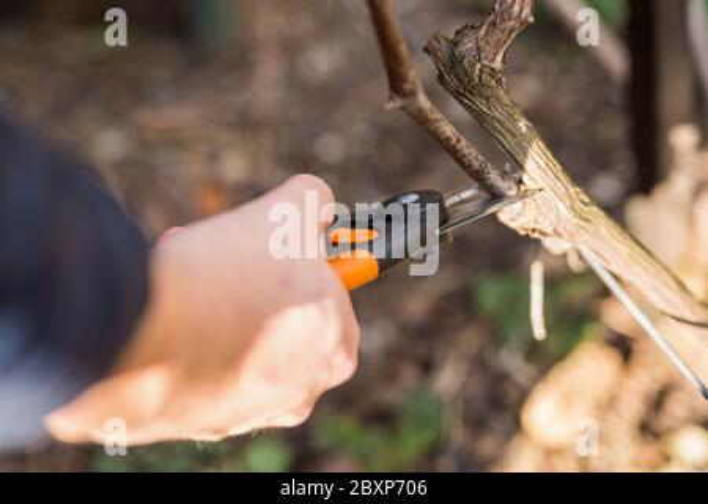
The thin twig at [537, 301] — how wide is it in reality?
about 0.6 centimetres
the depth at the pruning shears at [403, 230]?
about 64.3 centimetres
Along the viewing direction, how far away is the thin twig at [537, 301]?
about 70.9 centimetres
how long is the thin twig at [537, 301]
about 3.9 centimetres
